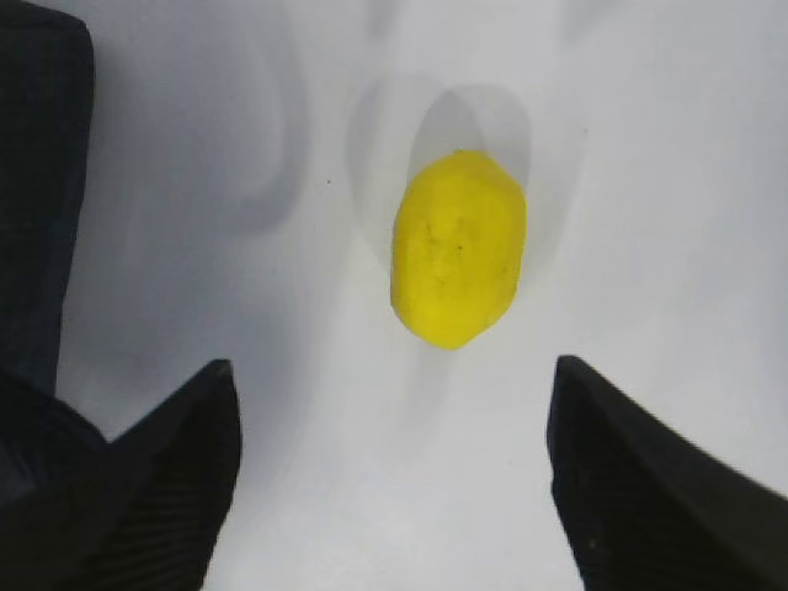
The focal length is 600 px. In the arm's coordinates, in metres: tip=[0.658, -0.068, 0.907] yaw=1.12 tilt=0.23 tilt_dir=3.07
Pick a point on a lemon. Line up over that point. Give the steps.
Lemon: pixel (459, 246)
Where the gripper would land: (407, 297)
Offset right in the picture ≈ 0.017 m
Offset up in the picture ≈ 0.017 m
Picture right, in the arm's axes = (cos(yaw), sin(yaw)) = (cos(1.12), sin(1.12)) = (0.436, 0.900)
Picture up, in the arm's axes = (-sin(yaw), cos(yaw)) = (-0.900, 0.436)
Move = offset right × picture right + offset up × picture up = 0.017 × (0.436, 0.900) + 0.017 × (-0.900, 0.436) = (-0.008, 0.023) m
Target = tip + move = (0.658, -0.068) + (-0.008, 0.023) = (0.650, -0.045) m
Length of the move = √((-0.008)² + 0.023²) = 0.024 m
Already lined up (within 0.02 m)? 0.024 ≥ 0.02, so no
